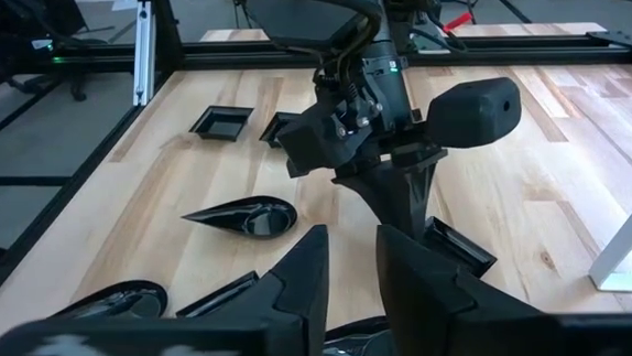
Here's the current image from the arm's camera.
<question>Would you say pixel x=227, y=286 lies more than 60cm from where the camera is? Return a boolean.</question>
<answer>False</answer>
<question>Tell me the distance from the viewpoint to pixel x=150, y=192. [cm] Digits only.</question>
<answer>37.4</answer>
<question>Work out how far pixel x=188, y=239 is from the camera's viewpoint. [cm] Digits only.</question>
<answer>32.3</answer>
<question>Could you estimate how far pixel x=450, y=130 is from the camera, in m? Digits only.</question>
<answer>0.208</answer>
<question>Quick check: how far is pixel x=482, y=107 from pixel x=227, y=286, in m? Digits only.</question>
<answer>0.211</answer>
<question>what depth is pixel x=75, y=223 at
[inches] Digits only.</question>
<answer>13.6</answer>
